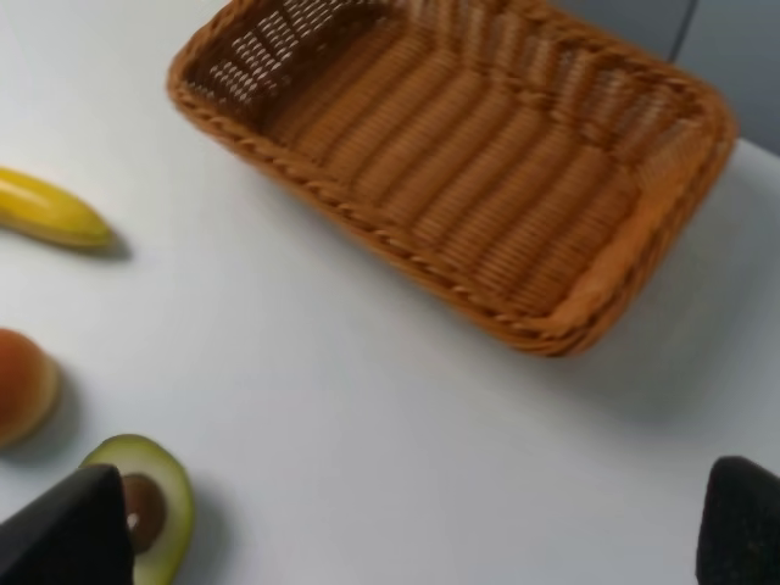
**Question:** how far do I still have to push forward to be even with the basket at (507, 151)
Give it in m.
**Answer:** Roughly 0.373 m.

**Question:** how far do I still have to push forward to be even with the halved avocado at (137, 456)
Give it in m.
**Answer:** Roughly 0.224 m.

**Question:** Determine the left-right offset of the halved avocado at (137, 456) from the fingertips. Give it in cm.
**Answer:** Looks like 13.3 cm left.

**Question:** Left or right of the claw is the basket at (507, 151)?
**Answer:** Pretty sure it's right.

